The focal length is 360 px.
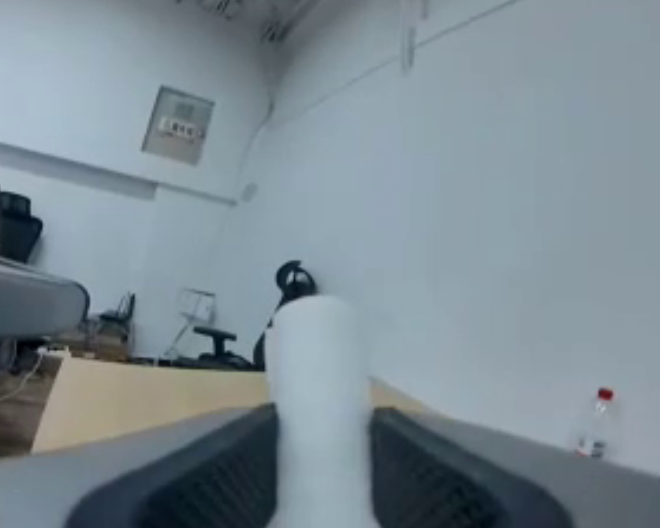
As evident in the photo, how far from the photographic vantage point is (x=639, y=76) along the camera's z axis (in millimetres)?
666

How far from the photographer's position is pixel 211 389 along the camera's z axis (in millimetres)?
942

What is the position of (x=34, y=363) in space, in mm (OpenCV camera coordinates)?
(-2242, 805, 2239)

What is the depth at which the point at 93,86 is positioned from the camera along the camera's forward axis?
2.316m

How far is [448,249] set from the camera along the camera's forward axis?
45.52 inches

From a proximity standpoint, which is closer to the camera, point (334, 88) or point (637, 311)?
point (637, 311)

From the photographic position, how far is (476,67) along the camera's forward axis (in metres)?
1.142

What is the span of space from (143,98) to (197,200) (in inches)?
38.21

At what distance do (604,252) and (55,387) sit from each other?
132.8cm

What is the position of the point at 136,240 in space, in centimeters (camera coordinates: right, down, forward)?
(-160.5, -17.5, 272.9)

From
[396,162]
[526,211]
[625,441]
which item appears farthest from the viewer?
[396,162]

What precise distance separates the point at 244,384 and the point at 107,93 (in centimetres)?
265.8

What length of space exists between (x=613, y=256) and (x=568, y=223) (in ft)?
0.487

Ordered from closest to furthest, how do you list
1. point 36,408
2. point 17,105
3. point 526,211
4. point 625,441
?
point 625,441
point 526,211
point 36,408
point 17,105

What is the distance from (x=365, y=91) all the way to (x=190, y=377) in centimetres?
157.7

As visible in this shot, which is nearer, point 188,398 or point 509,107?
point 188,398

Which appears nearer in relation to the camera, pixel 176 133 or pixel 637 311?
pixel 637 311

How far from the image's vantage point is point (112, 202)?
2592 mm

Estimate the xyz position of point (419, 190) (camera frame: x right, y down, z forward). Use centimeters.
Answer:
(34.4, -27.7, 131.1)

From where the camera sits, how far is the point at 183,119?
270.9 cm

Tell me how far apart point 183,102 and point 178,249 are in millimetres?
1252

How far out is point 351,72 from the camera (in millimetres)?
1905

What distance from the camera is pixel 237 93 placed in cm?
288.9
